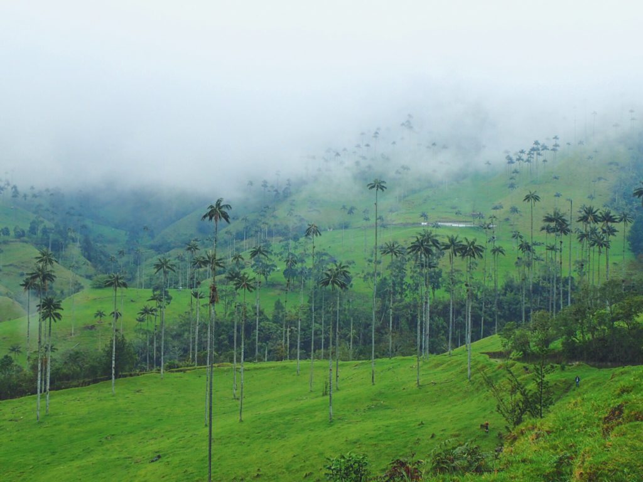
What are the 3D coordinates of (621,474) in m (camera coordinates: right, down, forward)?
(10.46, 8.12, 17.30)

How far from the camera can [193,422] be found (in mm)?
76938

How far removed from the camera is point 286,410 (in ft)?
237

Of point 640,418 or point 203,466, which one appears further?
point 203,466

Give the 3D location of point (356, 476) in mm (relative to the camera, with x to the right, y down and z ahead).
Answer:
(2086, 13867, 29219)

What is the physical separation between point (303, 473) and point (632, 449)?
34376mm

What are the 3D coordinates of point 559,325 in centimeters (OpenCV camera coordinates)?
(3079, 1094, 6438)

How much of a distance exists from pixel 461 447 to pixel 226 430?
41.6 metres

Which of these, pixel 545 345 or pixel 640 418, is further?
pixel 545 345

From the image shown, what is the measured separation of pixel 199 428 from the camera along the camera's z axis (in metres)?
71.4

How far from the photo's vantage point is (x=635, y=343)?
5791 cm

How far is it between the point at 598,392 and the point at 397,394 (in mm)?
35385

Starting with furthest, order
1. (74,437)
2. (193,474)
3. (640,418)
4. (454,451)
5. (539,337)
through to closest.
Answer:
1. (74,437)
2. (539,337)
3. (193,474)
4. (454,451)
5. (640,418)

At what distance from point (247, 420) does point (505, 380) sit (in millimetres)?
34194

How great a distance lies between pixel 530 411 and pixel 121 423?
207 ft

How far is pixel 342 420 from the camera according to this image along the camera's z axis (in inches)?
2491

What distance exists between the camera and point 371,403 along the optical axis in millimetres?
70062

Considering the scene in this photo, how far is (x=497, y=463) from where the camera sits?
73.5 feet

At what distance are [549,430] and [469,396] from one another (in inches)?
1399

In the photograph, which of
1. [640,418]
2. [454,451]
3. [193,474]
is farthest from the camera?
[193,474]

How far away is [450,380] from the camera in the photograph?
232 ft

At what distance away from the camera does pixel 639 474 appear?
56.2ft

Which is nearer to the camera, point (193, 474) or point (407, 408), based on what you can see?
point (193, 474)
